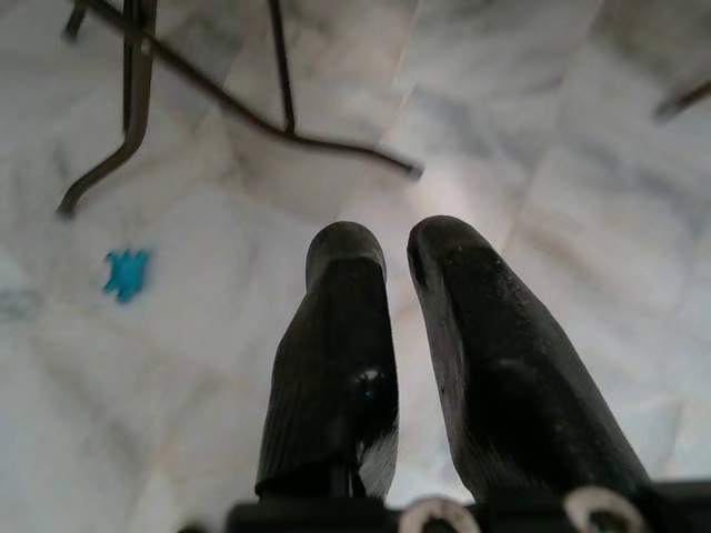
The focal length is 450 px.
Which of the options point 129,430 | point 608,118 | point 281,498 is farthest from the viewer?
point 608,118

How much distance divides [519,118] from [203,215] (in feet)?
1.902

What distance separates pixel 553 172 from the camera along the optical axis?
770mm

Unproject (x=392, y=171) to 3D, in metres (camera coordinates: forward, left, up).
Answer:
(0.761, -0.063, 0.156)

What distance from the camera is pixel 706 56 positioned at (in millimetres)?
811

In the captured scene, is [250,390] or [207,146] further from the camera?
[207,146]

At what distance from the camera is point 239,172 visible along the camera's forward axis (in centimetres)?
78.7

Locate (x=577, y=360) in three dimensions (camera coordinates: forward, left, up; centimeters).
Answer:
(7.9, -3.9, -1.7)

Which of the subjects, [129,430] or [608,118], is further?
[608,118]

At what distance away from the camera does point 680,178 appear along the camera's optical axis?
780 millimetres

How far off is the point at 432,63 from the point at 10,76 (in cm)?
80.4

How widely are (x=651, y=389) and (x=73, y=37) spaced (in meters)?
1.191

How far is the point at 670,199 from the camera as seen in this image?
77.4 cm

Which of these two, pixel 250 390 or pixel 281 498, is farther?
pixel 250 390

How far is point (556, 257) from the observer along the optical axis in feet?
2.386

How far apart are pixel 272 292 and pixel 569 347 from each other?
651 millimetres

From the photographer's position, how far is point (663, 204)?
77.1 cm

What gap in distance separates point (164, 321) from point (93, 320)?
4.75 inches

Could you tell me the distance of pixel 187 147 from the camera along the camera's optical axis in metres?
0.805

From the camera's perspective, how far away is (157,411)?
66.5cm

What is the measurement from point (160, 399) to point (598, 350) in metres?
0.668

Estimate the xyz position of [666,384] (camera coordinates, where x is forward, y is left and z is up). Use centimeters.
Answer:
(66.2, -46.1, -17.9)

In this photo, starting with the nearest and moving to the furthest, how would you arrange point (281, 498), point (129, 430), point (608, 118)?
point (281, 498) < point (129, 430) < point (608, 118)
